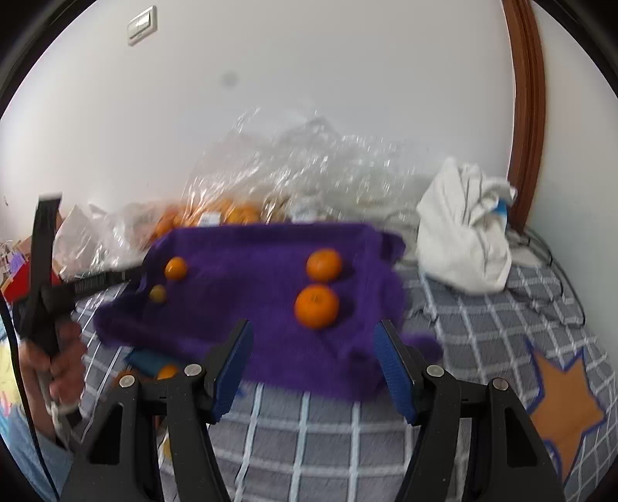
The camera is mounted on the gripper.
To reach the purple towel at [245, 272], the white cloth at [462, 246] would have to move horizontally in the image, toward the left.
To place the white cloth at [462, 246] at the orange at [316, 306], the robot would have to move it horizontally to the left in the image.
